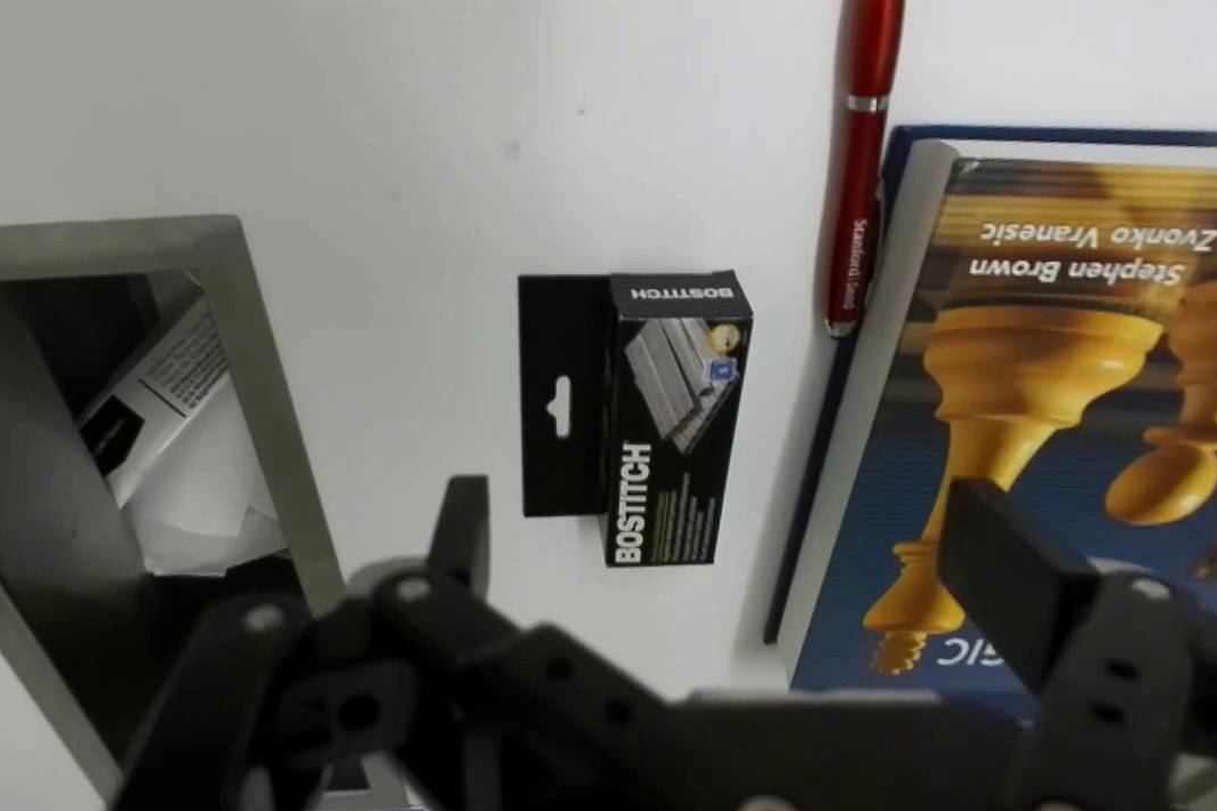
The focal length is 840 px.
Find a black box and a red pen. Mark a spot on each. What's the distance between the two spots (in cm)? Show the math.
Black box: pixel (635, 472), depth: about 29.8 cm
Red pen: pixel (854, 261), depth: about 27.3 cm
Gap in the image plane: about 9.8 cm
Depth gap = 29.8 - 27.3 = 2.5 cm
Straight-line distance = sqrt(gap in the image plane^2 + depth gap^2) = sqrt(9.8^2 + 2.5^2) = 10.1 cm
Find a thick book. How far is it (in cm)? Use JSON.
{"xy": [1063, 372], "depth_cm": 25.9}
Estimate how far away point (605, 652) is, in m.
0.395
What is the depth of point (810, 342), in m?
0.300
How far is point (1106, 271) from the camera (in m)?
0.239
